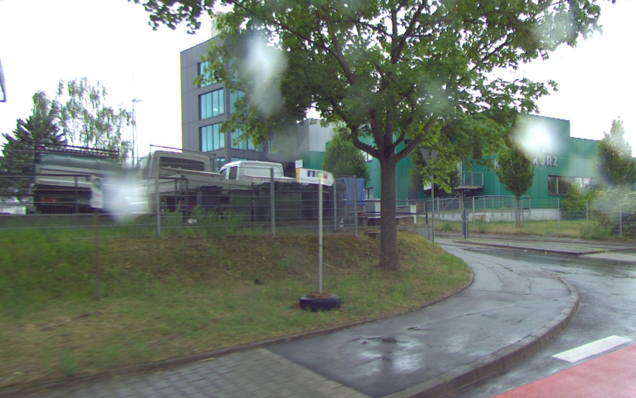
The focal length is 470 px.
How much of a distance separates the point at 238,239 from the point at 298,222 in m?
2.84

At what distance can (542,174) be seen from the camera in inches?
1379

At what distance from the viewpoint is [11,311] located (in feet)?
19.1

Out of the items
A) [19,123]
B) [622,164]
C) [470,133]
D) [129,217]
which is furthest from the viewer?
[19,123]

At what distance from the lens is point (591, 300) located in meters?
7.88

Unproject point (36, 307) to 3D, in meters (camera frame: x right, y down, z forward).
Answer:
(-3.30, 1.24, 5.77)

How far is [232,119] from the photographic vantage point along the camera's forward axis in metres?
9.60

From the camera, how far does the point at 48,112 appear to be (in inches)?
1775

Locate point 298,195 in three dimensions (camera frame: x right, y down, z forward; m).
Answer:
(-0.51, -0.09, 12.76)

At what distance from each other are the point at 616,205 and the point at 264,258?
953 inches

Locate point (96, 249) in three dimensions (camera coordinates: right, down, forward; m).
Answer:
(-3.03, 0.68, 6.69)

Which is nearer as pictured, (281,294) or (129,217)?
(281,294)

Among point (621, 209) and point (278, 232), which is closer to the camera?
point (278, 232)

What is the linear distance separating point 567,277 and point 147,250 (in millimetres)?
8794

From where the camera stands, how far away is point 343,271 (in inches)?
384

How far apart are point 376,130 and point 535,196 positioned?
94.9 feet

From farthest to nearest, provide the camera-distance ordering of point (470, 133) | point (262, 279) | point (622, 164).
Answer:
point (622, 164), point (262, 279), point (470, 133)

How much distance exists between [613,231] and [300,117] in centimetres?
2280

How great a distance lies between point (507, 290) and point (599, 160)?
2471cm

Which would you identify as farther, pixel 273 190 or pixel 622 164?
pixel 622 164

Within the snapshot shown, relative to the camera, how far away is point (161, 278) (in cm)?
778

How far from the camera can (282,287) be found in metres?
8.17

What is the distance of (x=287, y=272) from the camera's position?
30.5 ft
